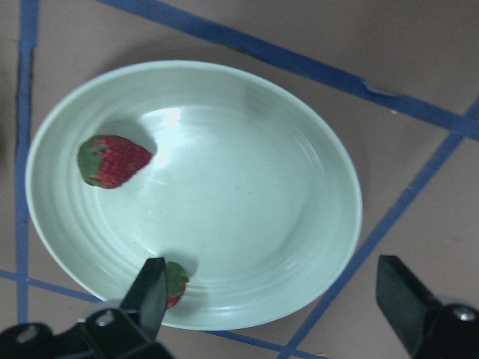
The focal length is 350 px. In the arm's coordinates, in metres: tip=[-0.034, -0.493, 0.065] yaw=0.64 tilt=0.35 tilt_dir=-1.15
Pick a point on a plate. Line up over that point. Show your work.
Plate: pixel (245, 197)
Going straight down, the gripper lands at: (274, 186)
Offset right in the picture: about -0.018 m
Offset up in the picture: about -0.009 m
Picture right, in the arm's axes = (cos(yaw), sin(yaw)) = (cos(0.64), sin(0.64)) = (0.802, 0.597)
Picture up, in the arm's axes = (-sin(yaw), cos(yaw)) = (-0.597, 0.802)
Move = offset right * picture right + offset up * picture up = -0.018 * (0.802, 0.597) + (-0.009) * (-0.597, 0.802) = (-0.009, -0.018) m
Goal = tip + move = (-0.034, -0.493) + (-0.009, -0.018) = (-0.043, -0.511) m
Distance to move = sqrt((-0.009)^2 + (-0.018)^2) = 0.02012 m
Already lined up (within 0.02 m)? 0.02012 >= 0.02, so no
